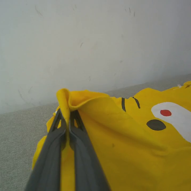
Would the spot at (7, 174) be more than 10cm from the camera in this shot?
Yes
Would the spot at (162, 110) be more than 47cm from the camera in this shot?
No
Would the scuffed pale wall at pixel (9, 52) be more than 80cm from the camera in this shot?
No
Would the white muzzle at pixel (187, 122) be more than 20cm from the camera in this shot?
Yes
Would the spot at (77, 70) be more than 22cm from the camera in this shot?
Yes
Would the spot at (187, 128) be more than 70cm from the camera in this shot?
No
